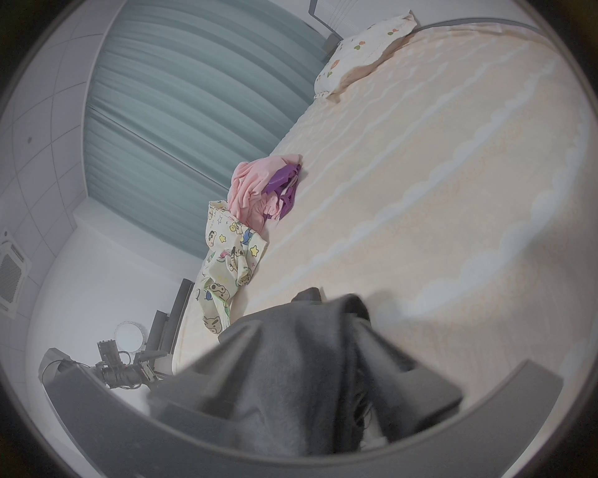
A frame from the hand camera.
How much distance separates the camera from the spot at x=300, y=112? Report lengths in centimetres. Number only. 115.9
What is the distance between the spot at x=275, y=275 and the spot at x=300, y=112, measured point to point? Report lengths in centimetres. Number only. 146.7
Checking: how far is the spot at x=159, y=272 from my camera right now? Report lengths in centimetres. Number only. 213.3
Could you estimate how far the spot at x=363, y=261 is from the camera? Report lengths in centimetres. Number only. 12.7
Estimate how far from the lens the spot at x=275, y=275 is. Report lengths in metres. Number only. 0.232
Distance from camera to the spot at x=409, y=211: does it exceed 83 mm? Yep.
